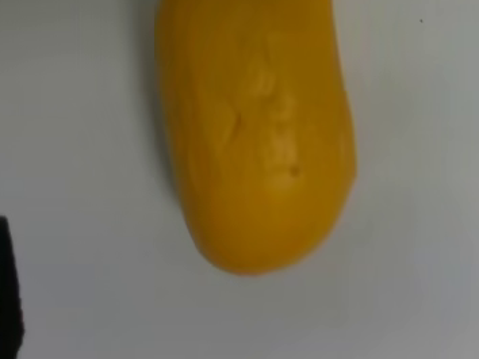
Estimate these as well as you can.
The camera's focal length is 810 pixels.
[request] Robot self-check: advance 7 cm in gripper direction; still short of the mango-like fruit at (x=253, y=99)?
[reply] yes
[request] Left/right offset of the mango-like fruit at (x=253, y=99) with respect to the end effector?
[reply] left by 2.4 cm
